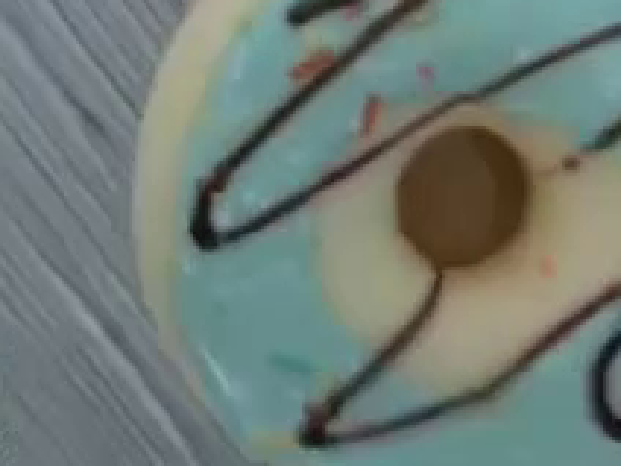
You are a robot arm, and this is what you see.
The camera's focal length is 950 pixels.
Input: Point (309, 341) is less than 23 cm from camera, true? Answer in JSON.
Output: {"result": true}
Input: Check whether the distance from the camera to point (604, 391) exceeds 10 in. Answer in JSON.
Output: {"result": false}
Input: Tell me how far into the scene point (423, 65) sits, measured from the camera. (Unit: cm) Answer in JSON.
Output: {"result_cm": 10.7}
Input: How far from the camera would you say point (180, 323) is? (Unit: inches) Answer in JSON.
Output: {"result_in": 4.4}
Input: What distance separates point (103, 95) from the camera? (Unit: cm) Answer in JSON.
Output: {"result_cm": 13.6}
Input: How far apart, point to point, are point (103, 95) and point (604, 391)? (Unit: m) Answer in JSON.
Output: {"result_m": 0.078}
